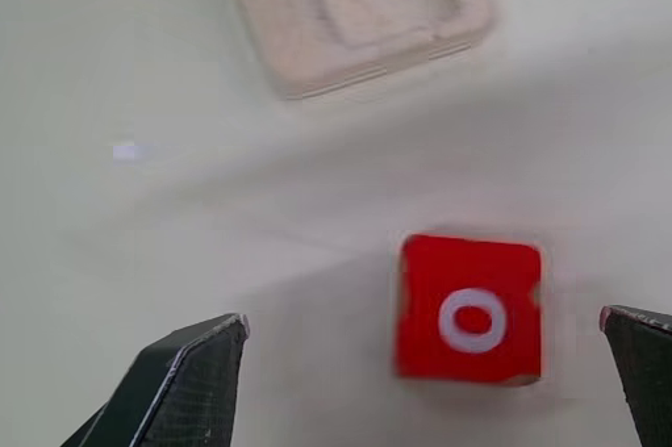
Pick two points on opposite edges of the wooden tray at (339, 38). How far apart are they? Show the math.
True span: about 5.6 cm
Opposite edges: (251, 38), (483, 38)
Span in the image = 483 - 251 = 232 px
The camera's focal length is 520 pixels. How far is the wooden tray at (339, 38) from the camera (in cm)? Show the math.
Distance = focal length * true span / span in the image = 520 * 5.6 / 232 = 12.6 cm
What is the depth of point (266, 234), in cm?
11.4
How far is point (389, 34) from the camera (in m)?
0.124
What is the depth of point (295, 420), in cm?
10.0
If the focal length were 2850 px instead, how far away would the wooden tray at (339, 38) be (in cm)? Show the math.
Distance = focal length * true span / span in the image = 2850 * 5.6 / 232 = 68.8 cm
